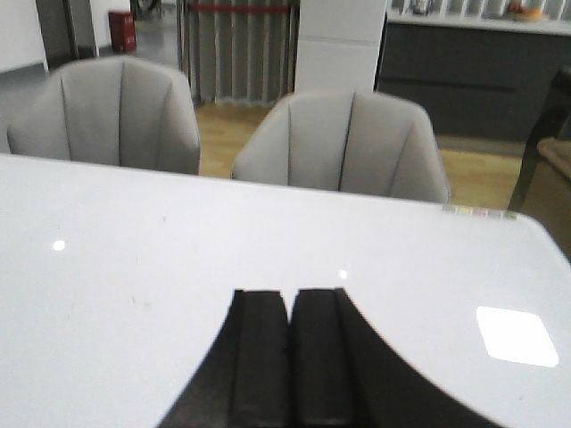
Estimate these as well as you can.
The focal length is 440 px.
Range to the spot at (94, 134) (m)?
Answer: I'd say 1.203 meters.
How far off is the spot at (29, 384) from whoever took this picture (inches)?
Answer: 18.1 inches, roughly.
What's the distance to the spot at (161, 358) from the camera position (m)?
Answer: It's roughly 0.500 meters from the lens.
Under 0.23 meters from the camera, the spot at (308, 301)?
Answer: Yep
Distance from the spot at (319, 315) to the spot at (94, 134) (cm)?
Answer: The distance is about 124.3 centimeters.
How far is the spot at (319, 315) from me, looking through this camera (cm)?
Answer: Its depth is about 9.4 centimeters.
